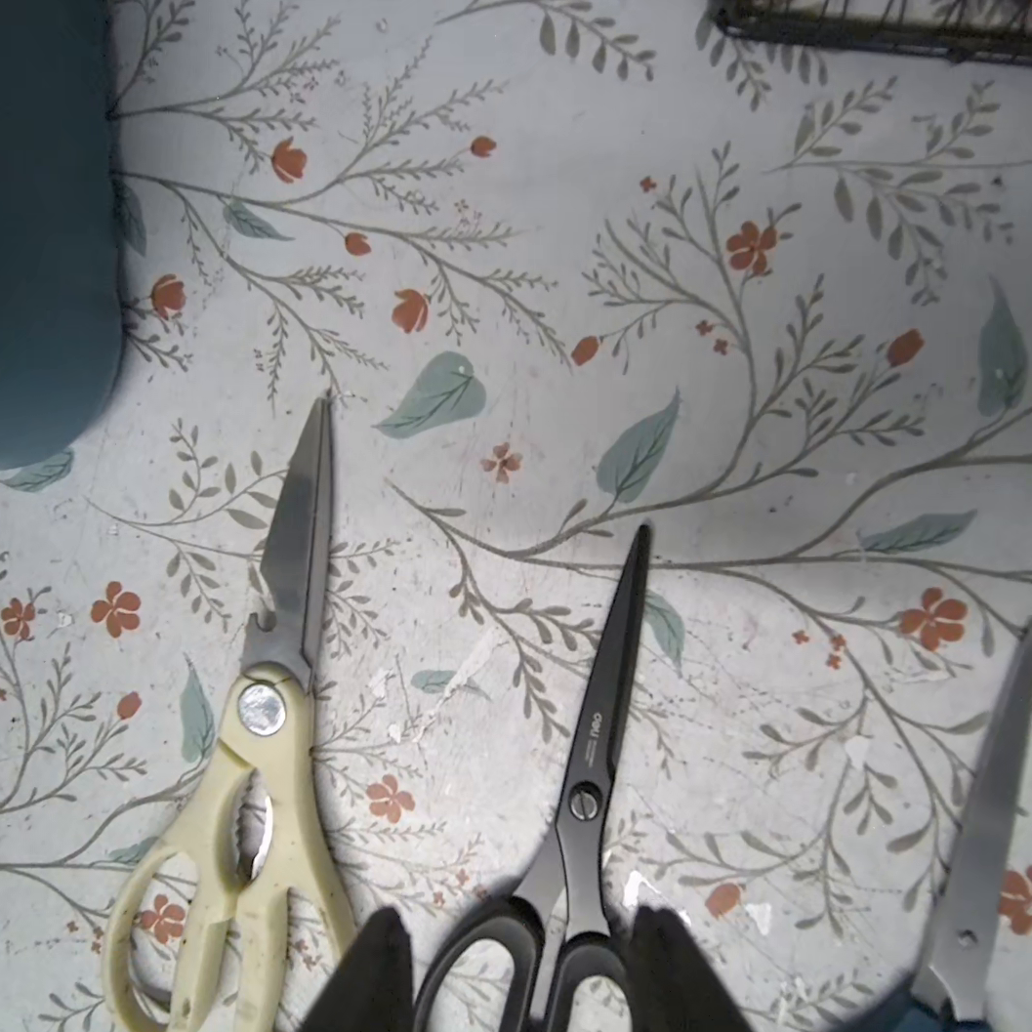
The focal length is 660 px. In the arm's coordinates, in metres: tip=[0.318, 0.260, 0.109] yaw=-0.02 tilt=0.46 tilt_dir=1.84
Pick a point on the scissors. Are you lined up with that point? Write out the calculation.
Scissors: pixel (268, 712)
Where the gripper would land: (579, 748)
Error right in the image ≈ -0.091 m
Error up in the image ≈ 0.008 m
Image right, in the arm's axes = (cos(yaw), sin(yaw)) = (cos(-0.02), sin(-0.02)) = (1.000, -0.020)
Image up, in the arm's axes = (-sin(yaw), cos(yaw)) = (0.020, 1.000)
Move = error right · image right + error up · image up = -0.091 · (1.000, -0.020) + 0.008 · (0.020, 1.000) = (-0.091, 0.010) m
Goal = tip + move = (0.318, 0.260) + (-0.091, 0.010) = (0.227, 0.270) m
Length of the move = √((-0.091)² + 0.010²) = 0.092 m
Lined up (within 0.02 m)? 0.092 ≥ 0.02, so no
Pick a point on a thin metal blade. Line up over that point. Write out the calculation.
Thin metal blade: pixel (287, 642)
Where the gripper would land: (579, 748)
Error right in the image ≈ -0.088 m
Error up in the image ≈ 0.026 m
Image right, in the arm's axes = (cos(yaw), sin(yaw)) = (cos(-0.02), sin(-0.02)) = (1.000, -0.020)
Image up, in the arm's axes = (-sin(yaw), cos(yaw)) = (0.020, 1.000)
Move = error right · image right + error up · image up = -0.088 · (1.000, -0.020) + 0.026 · (0.020, 1.000) = (-0.087, 0.028) m
Goal = tip + move = (0.318, 0.260) + (-0.087, 0.028) = (0.231, 0.288) m
Length of the move = √((-0.087)² + 0.028²) = 0.091 m
Lined up already (within 0.02 m)? 0.091 ≥ 0.02, so no
